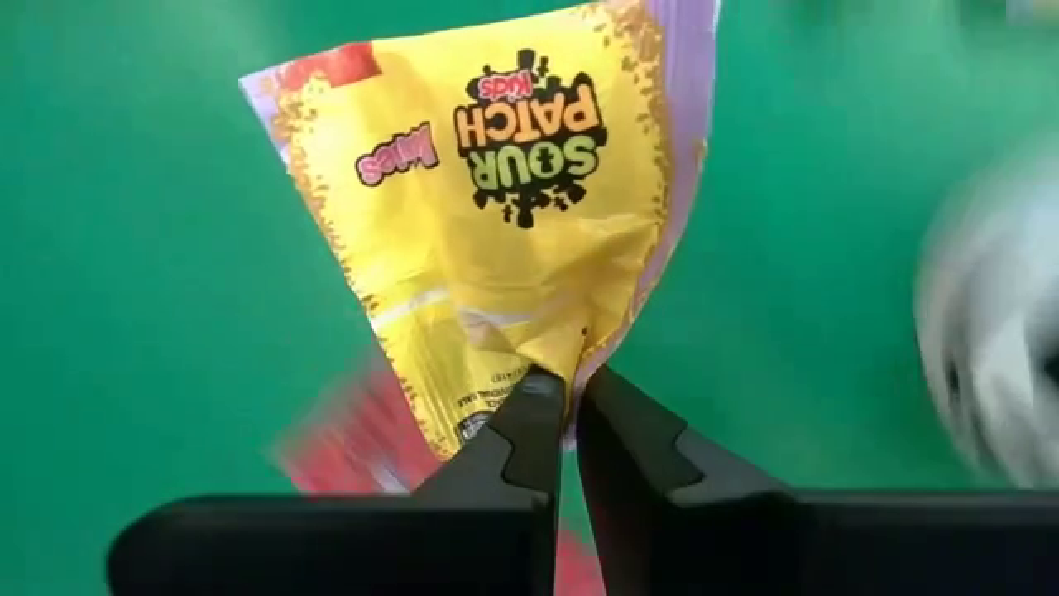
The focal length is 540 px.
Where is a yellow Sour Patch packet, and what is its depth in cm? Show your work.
Location: (490, 146)
Endpoints: (343, 268), (711, 79)
Apparent span = √((711 − 343)² + (268 − 79)²) = 414 px
Physical span ≈ 7.1 cm
Depth = focal length × physical span / apparent span = 540 × 7.1 / 414 = 9.3 cm
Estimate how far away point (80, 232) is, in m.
0.20
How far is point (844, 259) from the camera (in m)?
0.18
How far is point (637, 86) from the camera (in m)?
0.09
